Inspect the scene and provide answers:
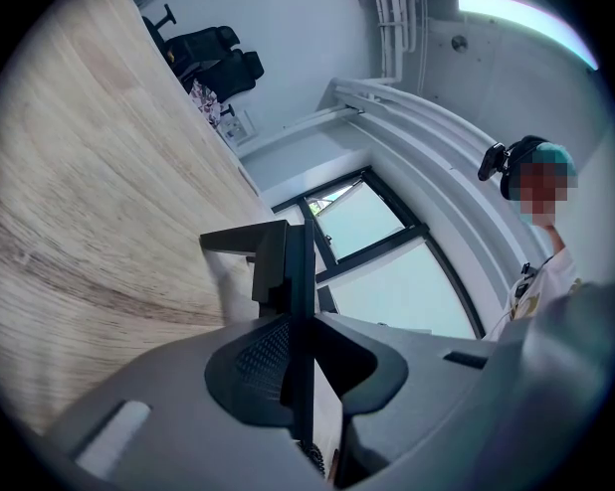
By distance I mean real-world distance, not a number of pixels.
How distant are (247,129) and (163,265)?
2306 millimetres

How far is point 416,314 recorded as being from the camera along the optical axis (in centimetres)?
99.8

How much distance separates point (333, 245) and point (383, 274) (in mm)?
609

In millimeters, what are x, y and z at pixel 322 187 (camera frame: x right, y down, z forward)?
(172, -645, 1601)

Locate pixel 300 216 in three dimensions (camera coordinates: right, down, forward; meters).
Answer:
(-0.080, -0.315, 1.594)

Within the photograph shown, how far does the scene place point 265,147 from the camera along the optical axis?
5.957 ft

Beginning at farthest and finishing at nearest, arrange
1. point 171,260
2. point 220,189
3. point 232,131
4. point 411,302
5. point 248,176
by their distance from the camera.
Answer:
1. point 232,131
2. point 411,302
3. point 248,176
4. point 220,189
5. point 171,260

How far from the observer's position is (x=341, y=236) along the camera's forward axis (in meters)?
1.604

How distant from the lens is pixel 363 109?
1.305 metres

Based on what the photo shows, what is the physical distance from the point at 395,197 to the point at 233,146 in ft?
6.291

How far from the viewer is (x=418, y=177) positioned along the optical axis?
3.504ft

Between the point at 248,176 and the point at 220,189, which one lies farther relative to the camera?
the point at 248,176

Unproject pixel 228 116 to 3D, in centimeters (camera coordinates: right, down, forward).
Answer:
(-87.0, -143.0, 124.1)

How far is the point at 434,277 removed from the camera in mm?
1042

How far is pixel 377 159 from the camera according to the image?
1.378 m

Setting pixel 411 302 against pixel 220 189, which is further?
pixel 411 302

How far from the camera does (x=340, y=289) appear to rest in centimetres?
123.0

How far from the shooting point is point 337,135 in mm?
1599

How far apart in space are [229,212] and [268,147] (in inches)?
82.22

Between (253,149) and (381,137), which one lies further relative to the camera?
(253,149)

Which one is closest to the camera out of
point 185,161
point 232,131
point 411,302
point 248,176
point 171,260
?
point 171,260

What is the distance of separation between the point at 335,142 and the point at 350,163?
13.48 inches

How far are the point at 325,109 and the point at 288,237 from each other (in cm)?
231.2
